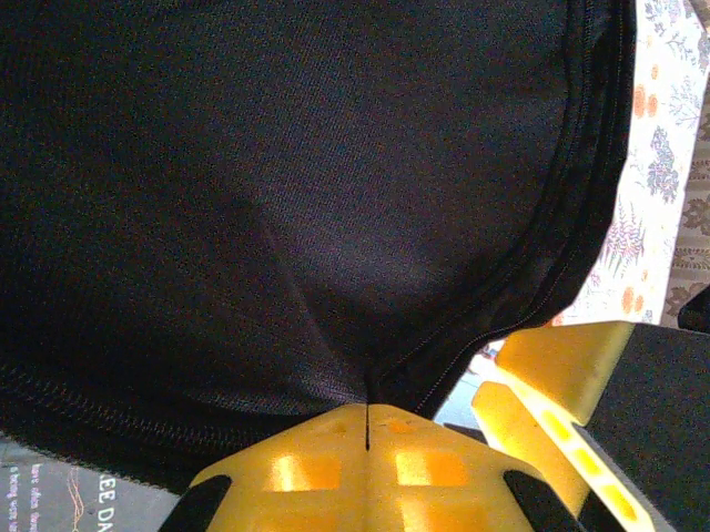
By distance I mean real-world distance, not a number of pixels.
How far is the point at (661, 443) from the point at (688, 213)? Answer: 73.4 centimeters
How far is the point at (647, 218) from the point at (655, 84)? Answer: 16.3 centimeters
How far is the point at (691, 344) from the point at (671, 348)? Answer: 0.5 centimeters
So how far away from us is the point at (690, 74) in this picture? Answer: 58.5 centimeters
